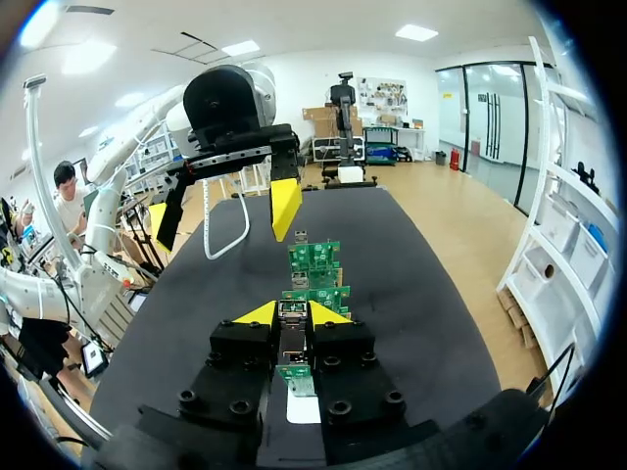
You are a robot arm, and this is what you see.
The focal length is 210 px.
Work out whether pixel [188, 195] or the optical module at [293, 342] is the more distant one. pixel [188, 195]
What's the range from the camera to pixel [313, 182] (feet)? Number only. 10.1
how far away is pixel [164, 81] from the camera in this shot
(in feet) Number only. 9.6
